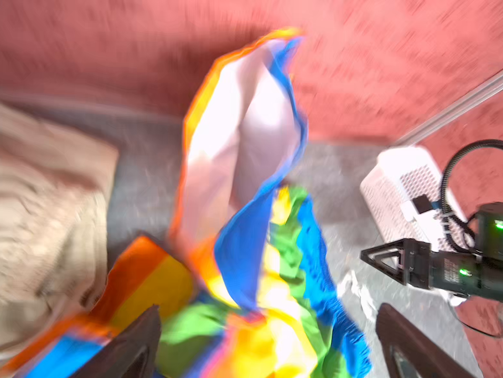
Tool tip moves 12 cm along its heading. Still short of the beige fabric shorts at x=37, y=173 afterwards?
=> yes
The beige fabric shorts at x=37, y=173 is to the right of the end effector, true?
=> no
